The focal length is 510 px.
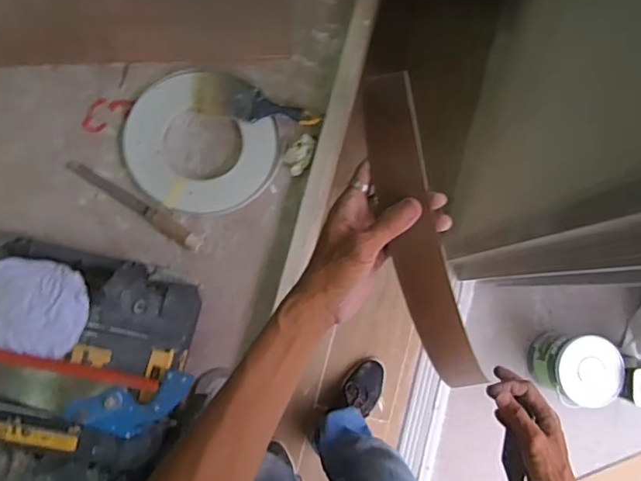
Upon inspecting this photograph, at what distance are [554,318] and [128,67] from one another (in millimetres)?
1240

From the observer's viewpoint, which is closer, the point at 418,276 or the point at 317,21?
the point at 418,276

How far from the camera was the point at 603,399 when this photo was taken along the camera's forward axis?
120.2 centimetres

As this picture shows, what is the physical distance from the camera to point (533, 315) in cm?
142.1

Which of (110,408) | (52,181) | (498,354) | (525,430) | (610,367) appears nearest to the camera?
(525,430)

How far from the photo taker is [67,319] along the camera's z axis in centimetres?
89.2

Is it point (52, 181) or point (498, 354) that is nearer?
point (52, 181)

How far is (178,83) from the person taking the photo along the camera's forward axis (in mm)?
1009

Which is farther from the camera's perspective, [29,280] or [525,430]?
[29,280]

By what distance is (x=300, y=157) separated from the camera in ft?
3.347

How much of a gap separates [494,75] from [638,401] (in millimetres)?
933

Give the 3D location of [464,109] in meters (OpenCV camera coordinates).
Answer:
(0.413, -0.369, 1.401)

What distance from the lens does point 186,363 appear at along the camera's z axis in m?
0.977

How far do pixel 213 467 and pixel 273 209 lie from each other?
0.685m

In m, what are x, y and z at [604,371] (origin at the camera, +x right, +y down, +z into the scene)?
(0.715, 0.328, 1.198)

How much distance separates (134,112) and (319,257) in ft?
2.470

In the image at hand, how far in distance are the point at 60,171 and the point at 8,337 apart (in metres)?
0.323

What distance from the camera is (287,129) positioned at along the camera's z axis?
1.024 meters

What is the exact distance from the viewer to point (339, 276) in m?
0.411

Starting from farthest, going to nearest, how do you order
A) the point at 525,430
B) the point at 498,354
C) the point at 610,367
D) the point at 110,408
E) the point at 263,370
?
the point at 498,354, the point at 610,367, the point at 110,408, the point at 525,430, the point at 263,370

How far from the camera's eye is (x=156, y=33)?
1.069m

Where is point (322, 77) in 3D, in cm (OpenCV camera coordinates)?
(1.0, -33.8, 107.1)

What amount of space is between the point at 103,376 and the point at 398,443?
2.573 ft
